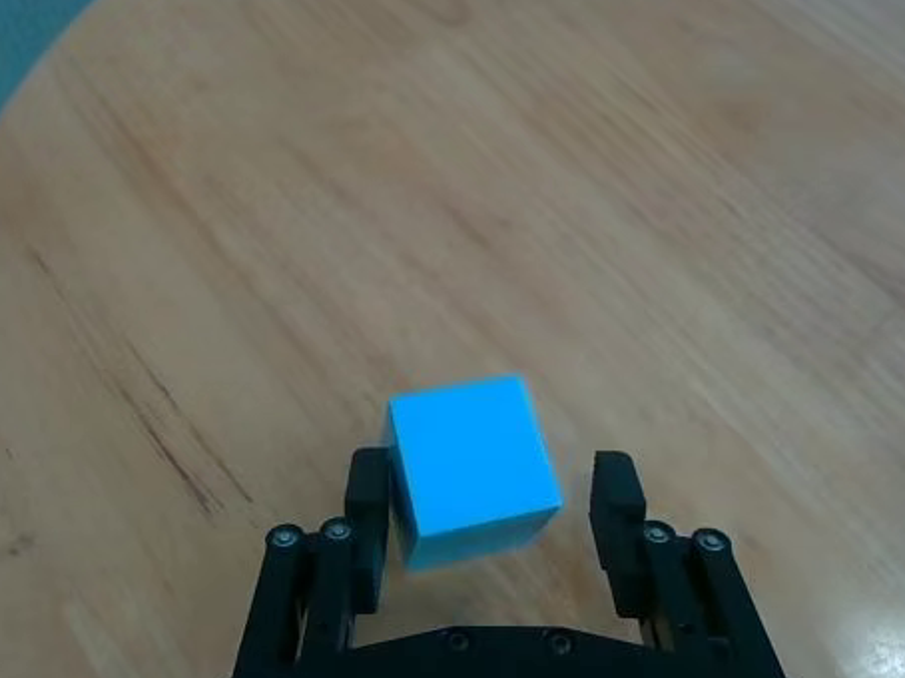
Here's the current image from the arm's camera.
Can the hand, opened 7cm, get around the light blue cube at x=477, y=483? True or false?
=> true
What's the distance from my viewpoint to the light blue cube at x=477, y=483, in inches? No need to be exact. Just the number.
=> 6
